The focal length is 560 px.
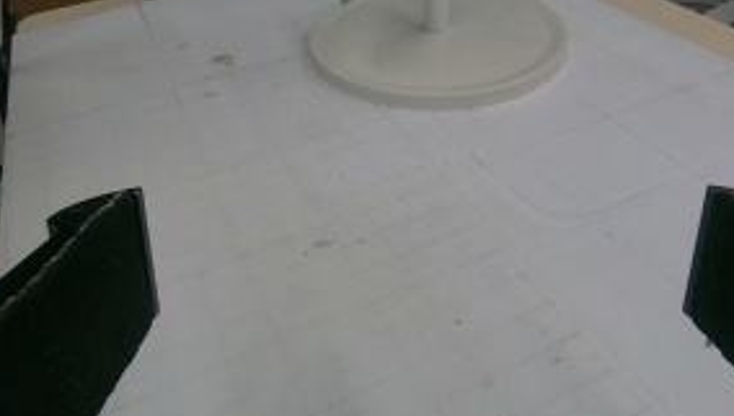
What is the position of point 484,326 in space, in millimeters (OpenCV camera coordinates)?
(52, 53, 254)

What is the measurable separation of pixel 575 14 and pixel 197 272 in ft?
1.299

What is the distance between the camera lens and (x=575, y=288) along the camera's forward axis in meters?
0.268

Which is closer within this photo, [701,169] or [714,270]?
[714,270]

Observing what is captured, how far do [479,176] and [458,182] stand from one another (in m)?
0.013

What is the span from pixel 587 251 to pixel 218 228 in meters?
0.195

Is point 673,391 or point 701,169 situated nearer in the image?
point 673,391

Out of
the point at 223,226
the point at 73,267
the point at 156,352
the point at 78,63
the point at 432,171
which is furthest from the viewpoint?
the point at 78,63

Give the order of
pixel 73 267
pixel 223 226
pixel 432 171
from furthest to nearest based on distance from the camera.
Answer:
pixel 432 171, pixel 223 226, pixel 73 267

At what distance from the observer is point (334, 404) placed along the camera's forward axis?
23.1 centimetres

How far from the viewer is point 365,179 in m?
0.336

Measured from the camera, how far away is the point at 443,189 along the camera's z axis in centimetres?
32.5

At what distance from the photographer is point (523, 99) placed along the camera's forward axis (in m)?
0.392

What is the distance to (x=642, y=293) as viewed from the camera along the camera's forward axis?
263 millimetres

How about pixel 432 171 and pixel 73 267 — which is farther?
pixel 432 171

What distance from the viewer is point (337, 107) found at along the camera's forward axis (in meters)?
0.398

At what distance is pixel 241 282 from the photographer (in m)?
0.282

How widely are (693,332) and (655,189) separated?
0.096 metres

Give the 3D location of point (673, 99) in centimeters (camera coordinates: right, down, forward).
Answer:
(20.8, -7.4, 38.1)

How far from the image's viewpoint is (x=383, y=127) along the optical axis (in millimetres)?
377

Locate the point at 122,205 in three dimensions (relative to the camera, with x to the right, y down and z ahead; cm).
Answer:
(-3.6, 0.0, 8.2)

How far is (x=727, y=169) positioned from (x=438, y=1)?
0.768 ft

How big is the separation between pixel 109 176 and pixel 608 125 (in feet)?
1.056
